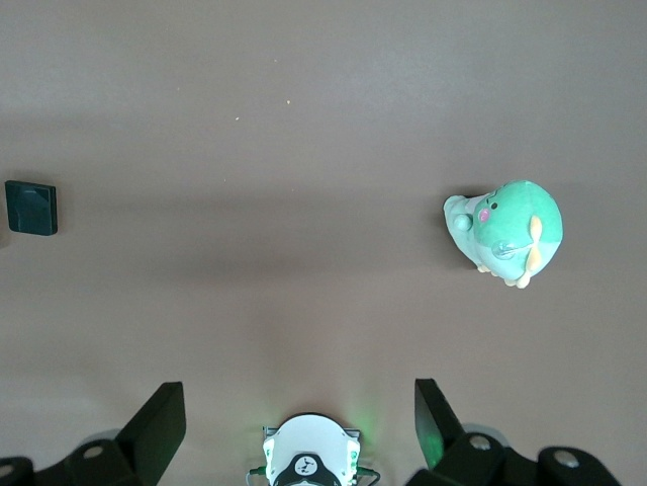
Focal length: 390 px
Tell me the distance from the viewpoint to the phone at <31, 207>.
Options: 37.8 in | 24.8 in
24.8 in
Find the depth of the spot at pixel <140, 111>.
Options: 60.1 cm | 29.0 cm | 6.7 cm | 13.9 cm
60.1 cm
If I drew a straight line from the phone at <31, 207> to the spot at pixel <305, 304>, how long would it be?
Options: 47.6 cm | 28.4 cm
47.6 cm
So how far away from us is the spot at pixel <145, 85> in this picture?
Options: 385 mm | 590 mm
590 mm
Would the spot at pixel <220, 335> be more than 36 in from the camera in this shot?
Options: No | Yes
No
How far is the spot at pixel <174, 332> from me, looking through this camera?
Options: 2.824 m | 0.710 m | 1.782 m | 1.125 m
0.710 m
